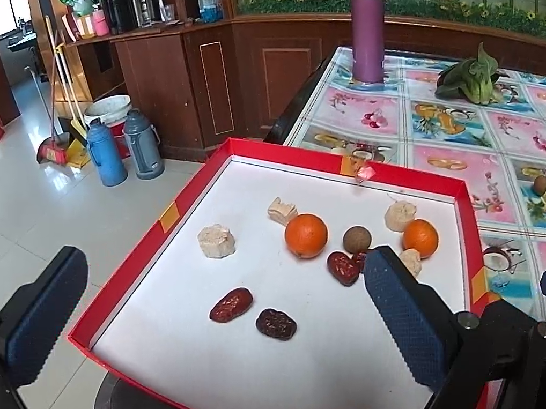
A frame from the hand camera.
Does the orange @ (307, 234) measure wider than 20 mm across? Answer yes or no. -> Yes.
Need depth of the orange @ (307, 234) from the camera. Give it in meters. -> 0.235 m.
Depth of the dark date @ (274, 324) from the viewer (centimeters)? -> 19.1 cm.
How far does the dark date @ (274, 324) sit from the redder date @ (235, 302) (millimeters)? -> 31 mm.
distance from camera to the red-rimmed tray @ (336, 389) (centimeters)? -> 15.8 cm.
